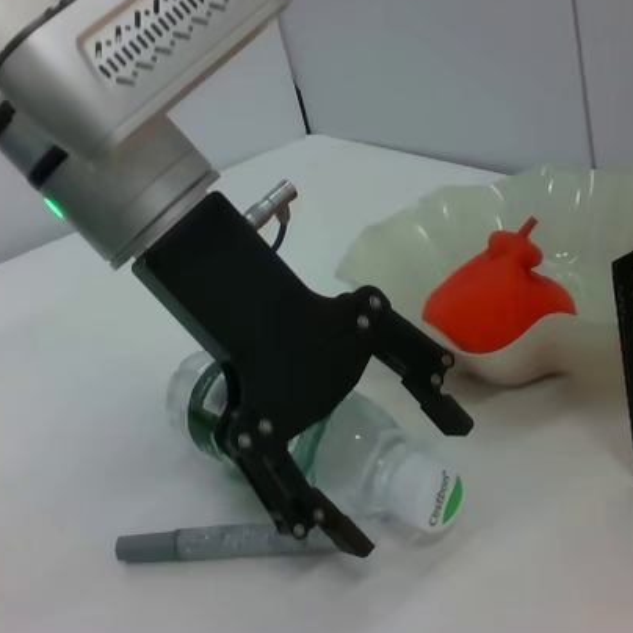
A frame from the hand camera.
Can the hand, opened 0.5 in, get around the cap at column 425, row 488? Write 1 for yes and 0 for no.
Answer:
0
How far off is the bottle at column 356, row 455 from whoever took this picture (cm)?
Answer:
I'd estimate 42 cm.
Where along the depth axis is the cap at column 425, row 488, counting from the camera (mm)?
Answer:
395 mm, roughly.
